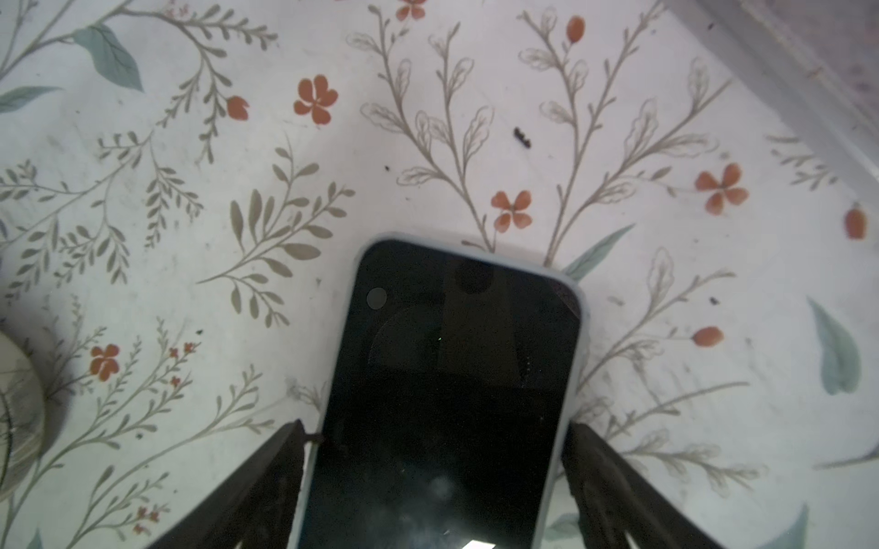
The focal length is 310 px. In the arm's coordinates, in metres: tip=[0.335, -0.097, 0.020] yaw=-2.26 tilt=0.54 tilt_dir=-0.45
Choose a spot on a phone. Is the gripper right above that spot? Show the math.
Phone: at (431, 470)
Going straight down, the gripper lands at: (440, 436)
Gap right in the image ~ -0.003 m
Gap up in the image ~ -0.010 m
Image right, in the arm's axes = (cos(yaw), sin(yaw)) = (cos(-2.26), sin(-2.26)) = (-0.636, -0.772)
Image up, in the arm's axes = (-sin(yaw), cos(yaw)) = (0.772, -0.636)
Move = gap right * image right + gap up * image up = -0.003 * (-0.636, -0.772) + (-0.010) * (0.772, -0.636) = (-0.006, 0.009) m
New position = tip + move = (0.335, -0.097) + (-0.006, 0.009) = (0.329, -0.088) m
Distance to move = sqrt((-0.006)**2 + 0.009**2) = 0.011 m
Lined up (within 0.02 m)? 0.011 < 0.02, so yes
